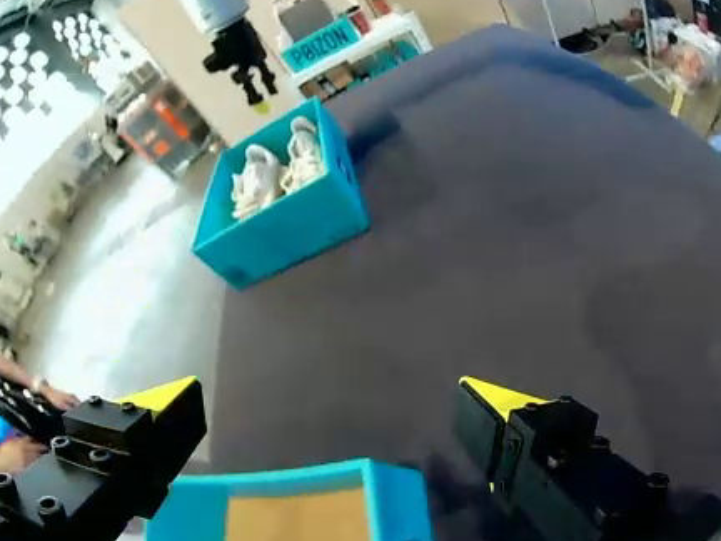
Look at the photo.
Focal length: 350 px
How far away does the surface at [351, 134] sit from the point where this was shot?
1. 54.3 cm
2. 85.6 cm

2

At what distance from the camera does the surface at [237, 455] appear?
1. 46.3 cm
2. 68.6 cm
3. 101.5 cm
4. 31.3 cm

1

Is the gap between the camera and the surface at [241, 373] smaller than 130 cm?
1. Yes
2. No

1

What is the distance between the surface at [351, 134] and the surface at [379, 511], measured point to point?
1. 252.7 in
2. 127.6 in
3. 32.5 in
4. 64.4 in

3

